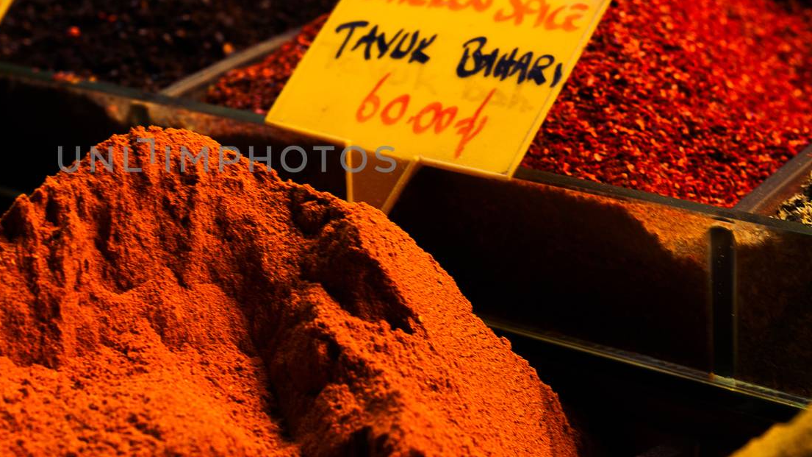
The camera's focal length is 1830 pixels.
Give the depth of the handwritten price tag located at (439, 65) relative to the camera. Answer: 77.2 cm
